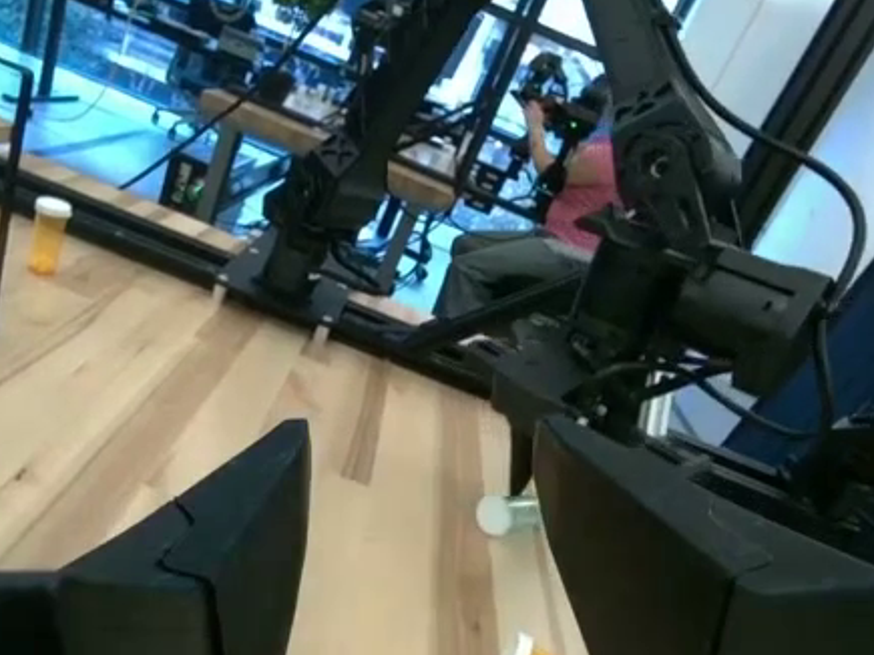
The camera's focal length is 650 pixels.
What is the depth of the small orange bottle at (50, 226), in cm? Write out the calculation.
Physical size ~ 6.7 cm
Edges: (45, 275), (54, 197)
Size in pixels = sqrt((54 - 45)**2 + (275 - 197)**2) = 79 px
Depth = focal length * physical size / size in pixels = 650 * 6.7 / 79 = 55.1 cm
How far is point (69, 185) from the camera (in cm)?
73.3
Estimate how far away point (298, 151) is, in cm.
192.5
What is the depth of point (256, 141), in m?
2.083
